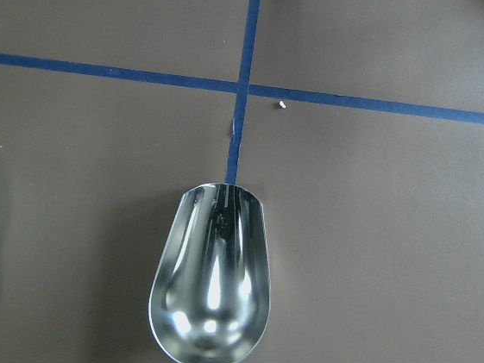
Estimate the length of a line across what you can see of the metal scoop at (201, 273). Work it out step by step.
Real span ~ 9.4 cm
Opposite edges: (156, 273), (268, 273)
Span in pixels = 268 - 156 = 112 px
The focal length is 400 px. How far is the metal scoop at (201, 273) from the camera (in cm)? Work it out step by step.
Depth = focal length * real span / span in pixels = 400 * 9.4 / 112 = 33.6 cm
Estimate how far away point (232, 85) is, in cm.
37.0
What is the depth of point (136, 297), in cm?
36.1
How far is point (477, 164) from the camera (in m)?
0.366
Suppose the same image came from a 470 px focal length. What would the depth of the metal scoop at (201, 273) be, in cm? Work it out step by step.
Depth = focal length * real span / span in pixels = 470 * 9.4 / 112 = 39.4 cm
